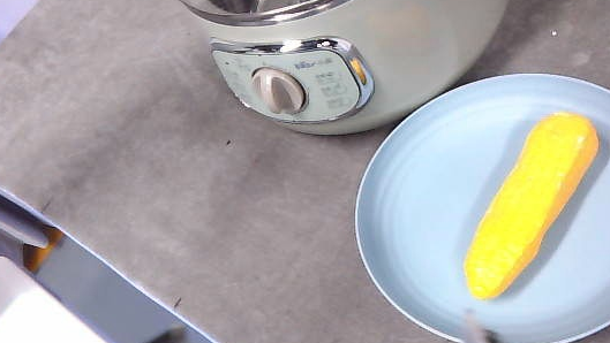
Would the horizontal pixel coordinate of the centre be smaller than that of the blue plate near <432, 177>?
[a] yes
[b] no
[a]
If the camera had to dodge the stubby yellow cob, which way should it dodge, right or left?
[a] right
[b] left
[b]
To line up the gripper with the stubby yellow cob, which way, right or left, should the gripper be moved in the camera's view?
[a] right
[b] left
[a]
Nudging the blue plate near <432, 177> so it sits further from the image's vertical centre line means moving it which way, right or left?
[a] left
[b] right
[b]
